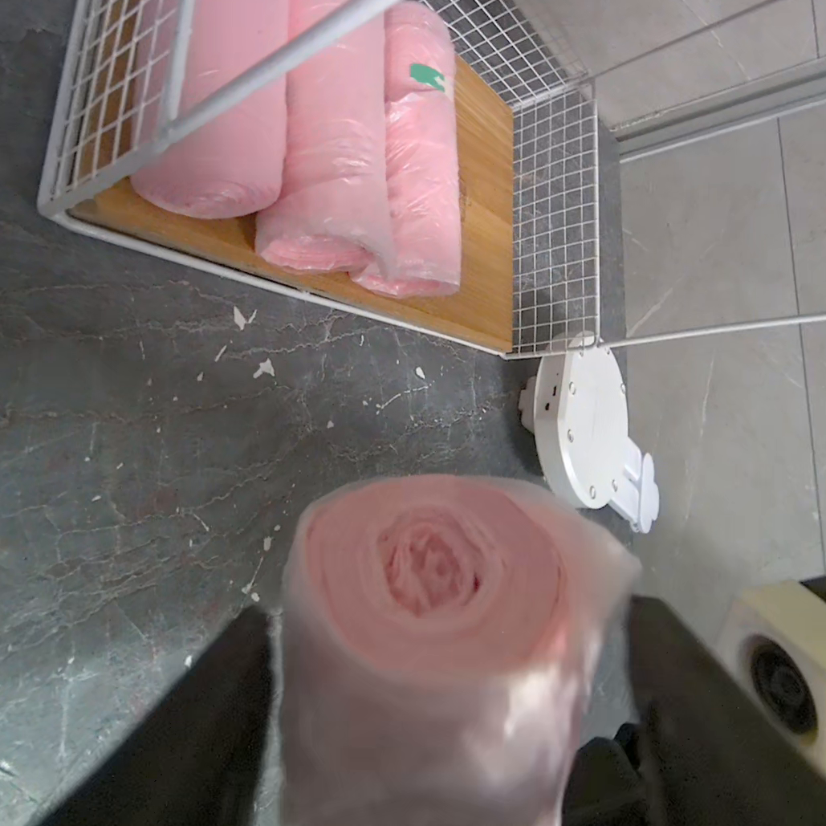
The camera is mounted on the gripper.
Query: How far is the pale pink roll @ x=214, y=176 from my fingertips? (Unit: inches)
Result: 6.0 in
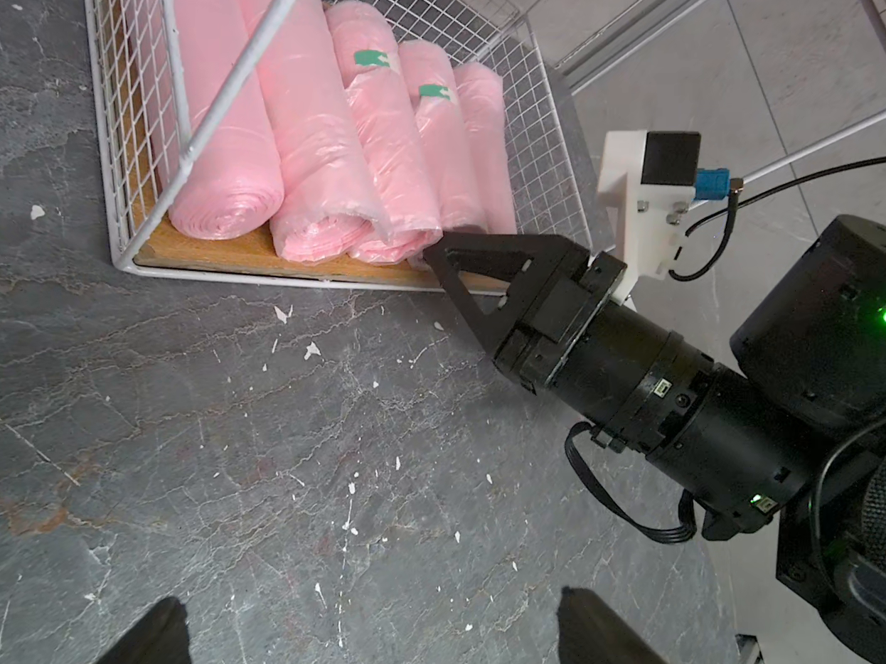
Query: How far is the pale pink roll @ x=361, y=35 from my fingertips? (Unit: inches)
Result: 11.1 in
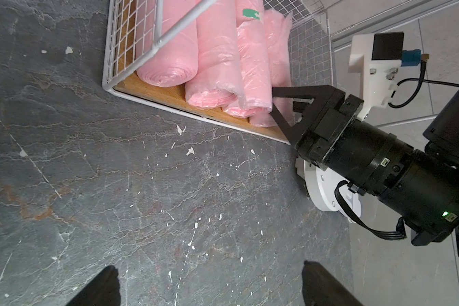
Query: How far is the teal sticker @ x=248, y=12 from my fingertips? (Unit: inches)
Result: 9.8 in
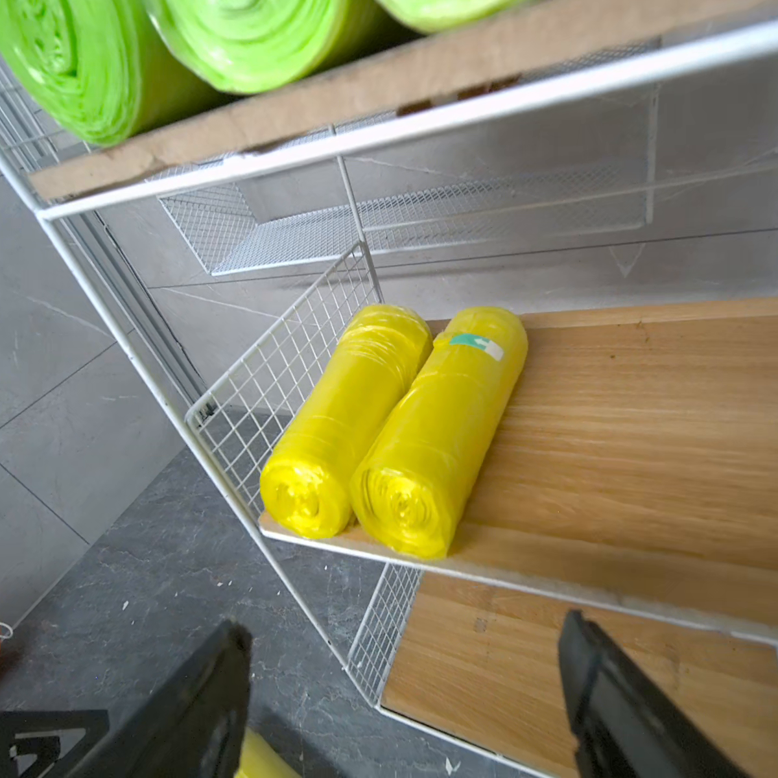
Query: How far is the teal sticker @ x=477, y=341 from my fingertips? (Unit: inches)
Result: 6.1 in
